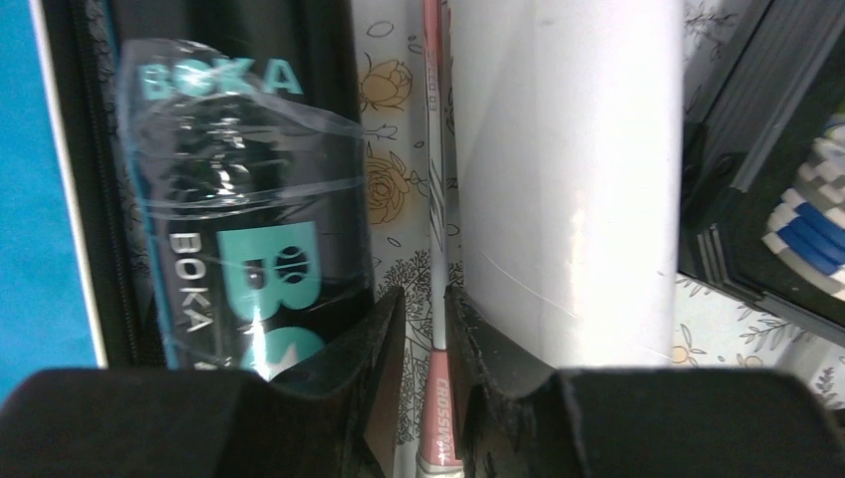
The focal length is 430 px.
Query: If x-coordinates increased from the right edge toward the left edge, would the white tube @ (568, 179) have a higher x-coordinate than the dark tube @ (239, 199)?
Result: no
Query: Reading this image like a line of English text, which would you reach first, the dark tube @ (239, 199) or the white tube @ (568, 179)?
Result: the dark tube
